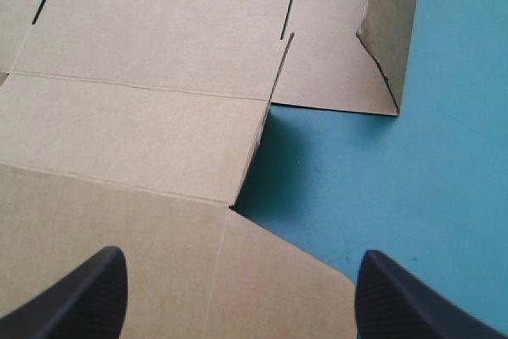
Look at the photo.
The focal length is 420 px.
How far in front of the tool tip does the box at (137,146) sit along the tool axis, ignoring sideways offset?
24.1 cm along the approach axis.

